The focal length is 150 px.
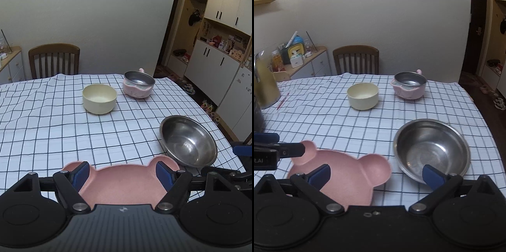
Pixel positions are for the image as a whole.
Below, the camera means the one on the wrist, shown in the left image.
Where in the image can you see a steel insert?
(138,82)

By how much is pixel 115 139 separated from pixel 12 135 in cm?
30.9

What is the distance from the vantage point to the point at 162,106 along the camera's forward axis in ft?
1.822

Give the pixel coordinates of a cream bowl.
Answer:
(99, 99)

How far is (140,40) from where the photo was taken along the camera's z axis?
1.152 m

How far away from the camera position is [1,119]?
35.1cm

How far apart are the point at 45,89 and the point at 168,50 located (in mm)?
3048

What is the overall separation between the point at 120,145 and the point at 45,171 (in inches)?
8.00

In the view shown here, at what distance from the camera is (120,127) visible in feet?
1.409

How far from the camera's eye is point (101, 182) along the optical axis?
0.847 ft

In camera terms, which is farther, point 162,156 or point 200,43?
point 200,43

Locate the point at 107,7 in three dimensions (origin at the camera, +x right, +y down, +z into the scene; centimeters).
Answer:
(-14.1, -93.7, 85.9)

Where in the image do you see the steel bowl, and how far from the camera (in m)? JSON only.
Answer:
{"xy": [188, 143], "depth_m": 0.431}

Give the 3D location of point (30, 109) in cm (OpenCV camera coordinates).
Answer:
(-32.1, -5.7, 41.5)

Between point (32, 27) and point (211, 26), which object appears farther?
point (211, 26)

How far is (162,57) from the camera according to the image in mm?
3036

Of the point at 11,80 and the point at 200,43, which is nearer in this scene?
the point at 11,80

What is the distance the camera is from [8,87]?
0.478 metres

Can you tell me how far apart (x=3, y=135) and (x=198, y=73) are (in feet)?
8.808

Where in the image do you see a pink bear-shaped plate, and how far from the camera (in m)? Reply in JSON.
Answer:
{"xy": [123, 186], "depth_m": 0.269}

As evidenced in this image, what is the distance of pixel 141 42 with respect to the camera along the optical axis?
116.8 cm
